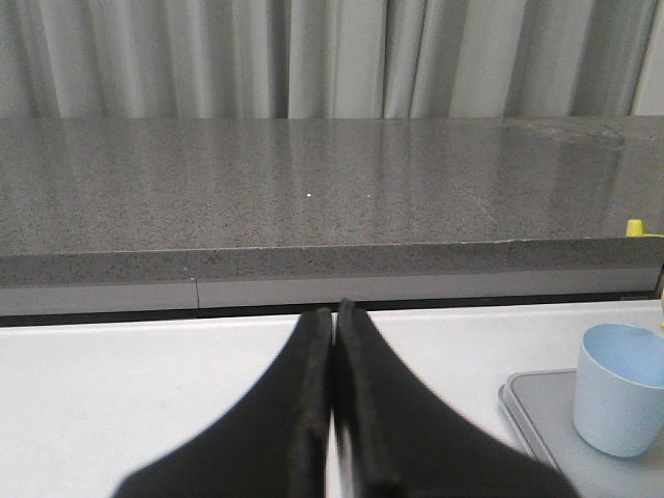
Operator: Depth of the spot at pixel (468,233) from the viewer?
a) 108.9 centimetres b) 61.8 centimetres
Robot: b
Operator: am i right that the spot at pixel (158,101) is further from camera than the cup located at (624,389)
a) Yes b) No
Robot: a
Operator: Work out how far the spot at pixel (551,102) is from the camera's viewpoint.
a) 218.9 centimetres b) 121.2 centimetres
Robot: b
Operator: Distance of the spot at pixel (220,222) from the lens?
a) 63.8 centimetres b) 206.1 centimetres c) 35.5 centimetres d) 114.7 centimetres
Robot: a
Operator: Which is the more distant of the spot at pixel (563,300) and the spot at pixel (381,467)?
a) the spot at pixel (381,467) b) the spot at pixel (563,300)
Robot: b
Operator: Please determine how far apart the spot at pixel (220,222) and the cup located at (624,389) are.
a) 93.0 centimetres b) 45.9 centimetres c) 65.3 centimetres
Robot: b
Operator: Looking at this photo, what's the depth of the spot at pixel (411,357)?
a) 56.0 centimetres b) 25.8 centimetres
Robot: a
